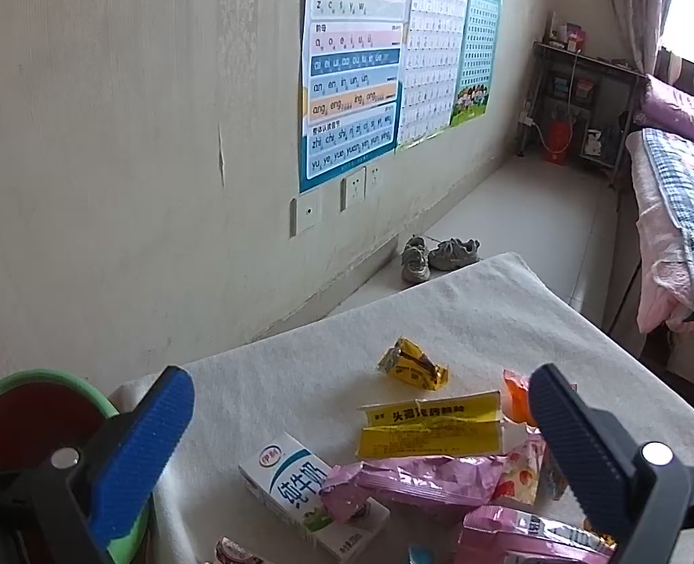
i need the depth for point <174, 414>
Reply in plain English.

9.9 centimetres or so.

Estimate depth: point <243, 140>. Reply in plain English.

Maybe 66.5 centimetres.

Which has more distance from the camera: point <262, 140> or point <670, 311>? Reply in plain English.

Point <262, 140> is further away.

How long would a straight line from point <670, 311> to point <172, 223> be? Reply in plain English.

Roughly 81.5 centimetres.

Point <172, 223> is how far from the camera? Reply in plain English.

It's about 61.5 centimetres away.

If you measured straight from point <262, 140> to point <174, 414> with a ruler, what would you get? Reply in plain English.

Close to 67.4 centimetres.

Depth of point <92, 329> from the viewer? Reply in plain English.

Roughly 55.5 centimetres.

